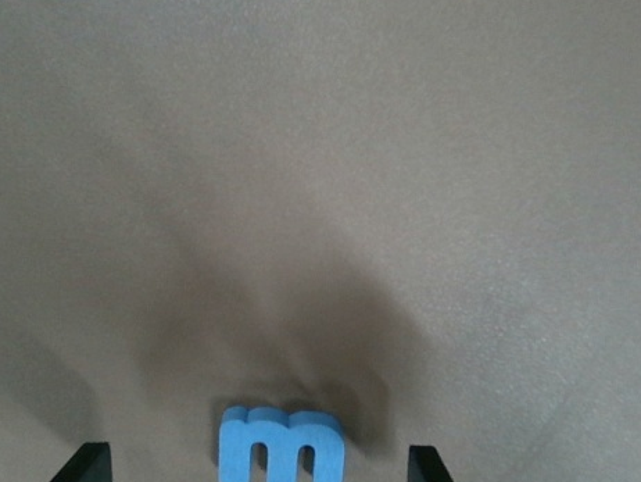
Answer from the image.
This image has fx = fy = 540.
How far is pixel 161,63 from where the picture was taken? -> 13.6 centimetres
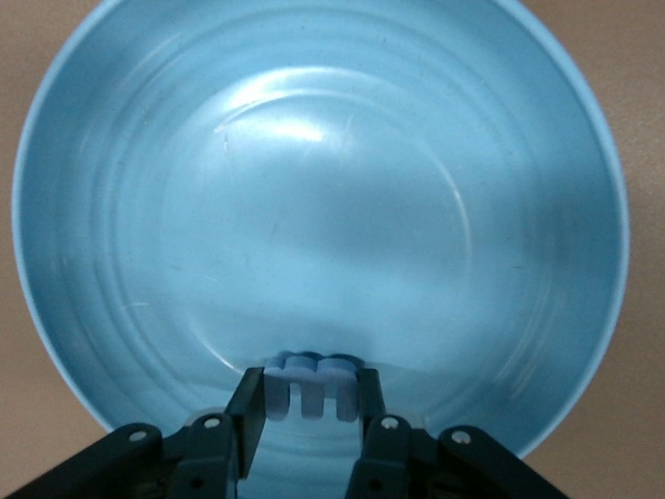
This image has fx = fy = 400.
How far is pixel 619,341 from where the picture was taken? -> 15.5 centimetres
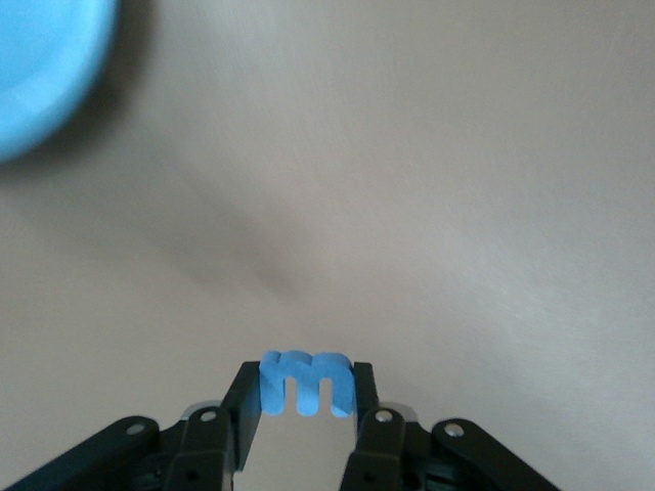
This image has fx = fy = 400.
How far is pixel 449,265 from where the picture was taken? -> 23.6 centimetres
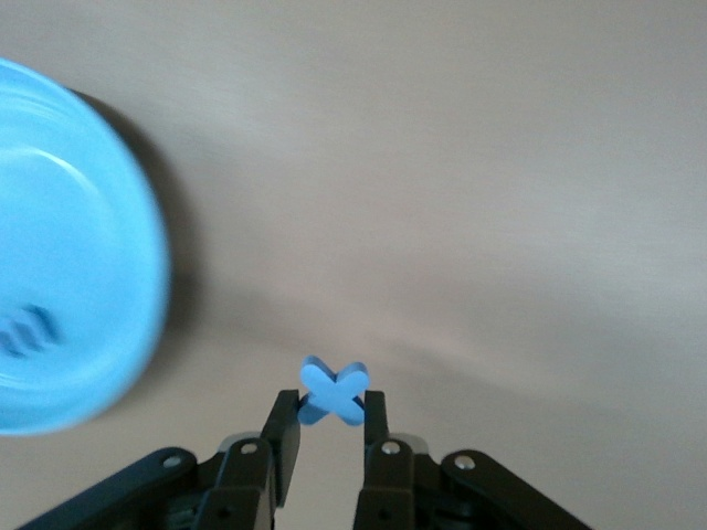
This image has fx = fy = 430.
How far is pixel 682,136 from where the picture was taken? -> 21.6 centimetres
